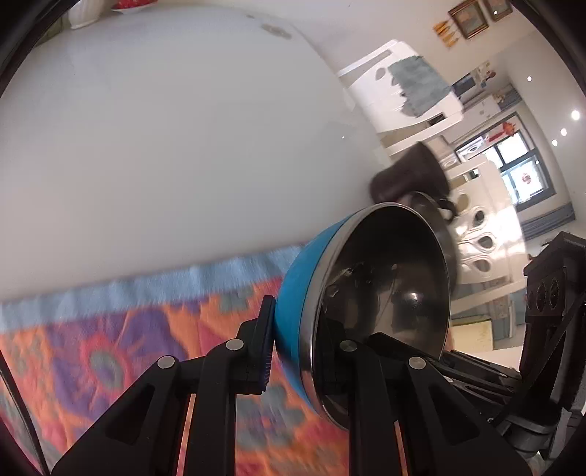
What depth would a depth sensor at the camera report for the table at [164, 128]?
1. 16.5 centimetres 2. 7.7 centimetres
1
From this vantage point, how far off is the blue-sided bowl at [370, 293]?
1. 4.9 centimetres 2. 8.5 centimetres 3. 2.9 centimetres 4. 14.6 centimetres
4
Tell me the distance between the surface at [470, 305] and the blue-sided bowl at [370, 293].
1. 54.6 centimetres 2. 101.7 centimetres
1
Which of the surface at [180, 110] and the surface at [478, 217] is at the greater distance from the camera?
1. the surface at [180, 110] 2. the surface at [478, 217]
2
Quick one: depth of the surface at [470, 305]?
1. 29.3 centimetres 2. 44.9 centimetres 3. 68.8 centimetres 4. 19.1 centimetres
2
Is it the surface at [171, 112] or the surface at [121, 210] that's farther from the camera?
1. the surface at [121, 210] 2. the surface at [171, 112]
2
